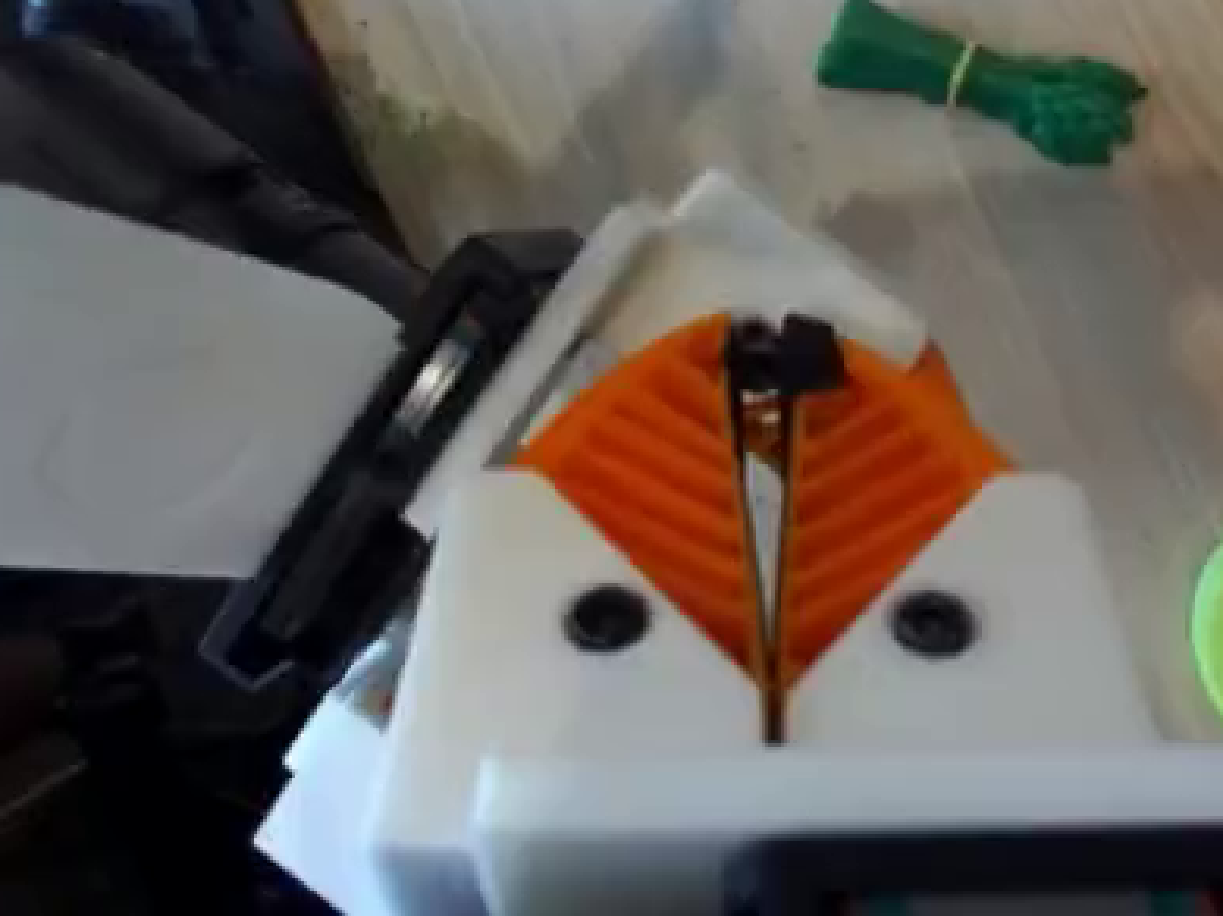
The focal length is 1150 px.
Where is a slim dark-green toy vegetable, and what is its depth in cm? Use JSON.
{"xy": [973, 76], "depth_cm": 35.9}
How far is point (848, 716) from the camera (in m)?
0.12
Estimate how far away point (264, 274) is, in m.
0.19
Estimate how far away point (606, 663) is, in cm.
12.2
